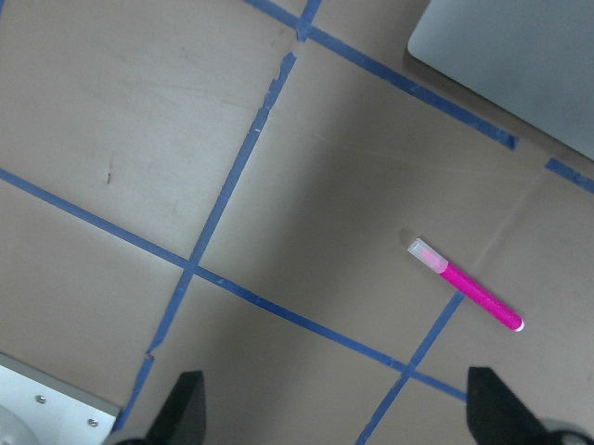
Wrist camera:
**Question:** Find the depth of pixel <388, 116>. Use cm.
**Answer:** 37.0 centimeters

**Question:** Find the depth of pixel <491, 238>. Use cm.
**Answer:** 39.5 centimeters

**Question:** Find the depth of pixel <89, 284>. Use cm.
**Answer:** 43.4 centimeters

